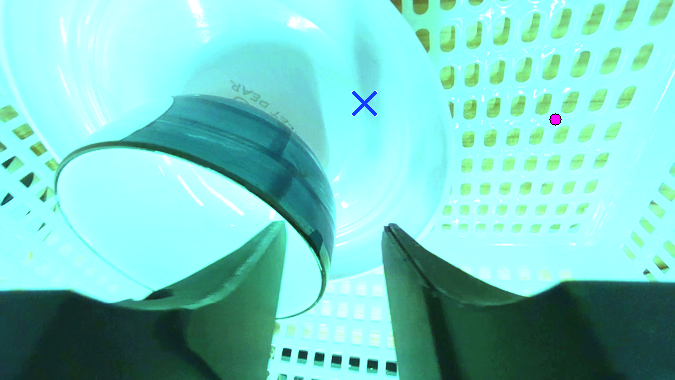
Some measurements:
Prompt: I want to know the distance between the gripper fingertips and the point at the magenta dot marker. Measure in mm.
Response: 106 millimetres

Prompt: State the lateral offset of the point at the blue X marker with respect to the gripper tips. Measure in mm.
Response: right 15 millimetres

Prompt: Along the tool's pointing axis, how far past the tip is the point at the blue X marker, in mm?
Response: 47 millimetres

